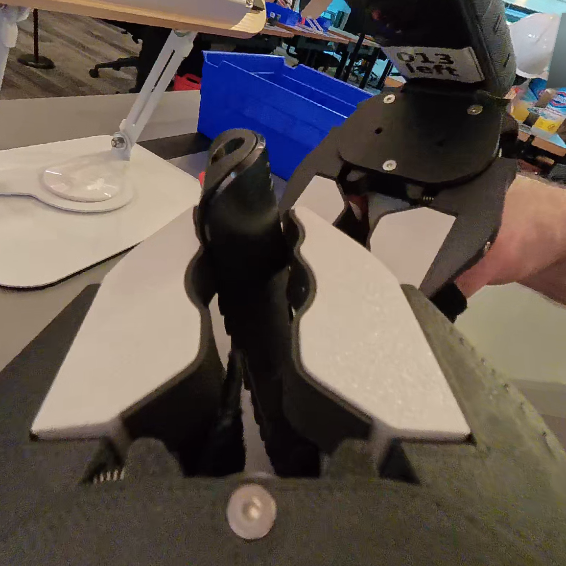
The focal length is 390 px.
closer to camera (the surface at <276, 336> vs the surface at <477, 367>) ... the surface at <477, 367>
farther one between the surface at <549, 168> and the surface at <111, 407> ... the surface at <549, 168>
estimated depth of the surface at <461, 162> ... 0.165 m
